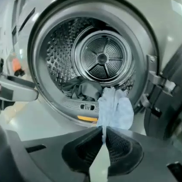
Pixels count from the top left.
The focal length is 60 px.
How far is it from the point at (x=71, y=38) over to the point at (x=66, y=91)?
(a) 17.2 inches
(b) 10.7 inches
a
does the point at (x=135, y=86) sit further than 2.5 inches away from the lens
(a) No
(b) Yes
b
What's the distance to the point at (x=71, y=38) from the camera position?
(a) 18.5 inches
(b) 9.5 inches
a
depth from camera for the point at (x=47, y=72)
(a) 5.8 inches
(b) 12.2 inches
b
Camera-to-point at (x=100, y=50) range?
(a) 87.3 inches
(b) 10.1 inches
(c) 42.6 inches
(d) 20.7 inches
d
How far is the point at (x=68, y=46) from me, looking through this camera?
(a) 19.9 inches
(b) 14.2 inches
a
